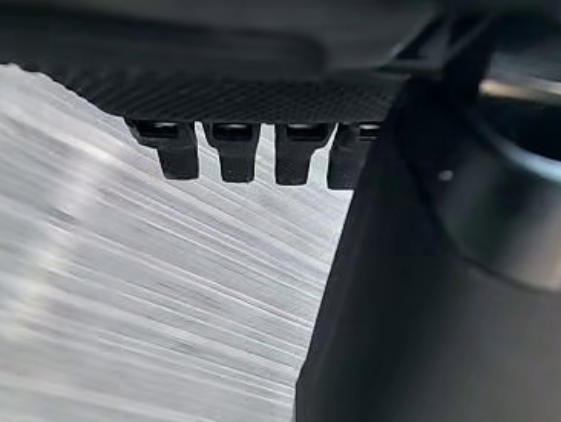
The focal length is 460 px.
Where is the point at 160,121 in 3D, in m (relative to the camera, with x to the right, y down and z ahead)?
(-0.026, -0.019, 0.102)

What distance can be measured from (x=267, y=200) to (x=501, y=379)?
31.39 inches

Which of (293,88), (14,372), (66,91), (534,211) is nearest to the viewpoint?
(534,211)

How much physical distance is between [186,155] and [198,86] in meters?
0.050

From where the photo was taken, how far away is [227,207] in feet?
2.568

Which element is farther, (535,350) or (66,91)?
(66,91)

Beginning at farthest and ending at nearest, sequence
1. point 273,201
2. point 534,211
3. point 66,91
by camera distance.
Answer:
point 273,201, point 66,91, point 534,211

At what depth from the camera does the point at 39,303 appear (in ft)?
1.884

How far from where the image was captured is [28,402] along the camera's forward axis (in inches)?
21.59

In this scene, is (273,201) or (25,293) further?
(273,201)

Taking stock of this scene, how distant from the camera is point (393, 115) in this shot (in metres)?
0.059

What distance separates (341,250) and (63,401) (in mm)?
632

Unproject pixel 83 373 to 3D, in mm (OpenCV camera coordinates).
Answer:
(-264, 217, 596)

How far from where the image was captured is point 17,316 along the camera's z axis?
55.7cm

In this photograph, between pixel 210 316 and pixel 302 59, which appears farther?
pixel 210 316

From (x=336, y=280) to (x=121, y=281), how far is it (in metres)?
0.633

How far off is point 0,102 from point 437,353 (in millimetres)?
665

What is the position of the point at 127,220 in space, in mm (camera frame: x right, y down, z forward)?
(-222, 13, 667)

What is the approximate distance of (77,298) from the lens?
1.984 ft

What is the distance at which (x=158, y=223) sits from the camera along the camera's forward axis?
2.292ft

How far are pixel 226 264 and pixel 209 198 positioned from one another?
0.372 ft

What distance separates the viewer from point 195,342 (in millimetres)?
707

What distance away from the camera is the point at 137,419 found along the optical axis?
631 mm
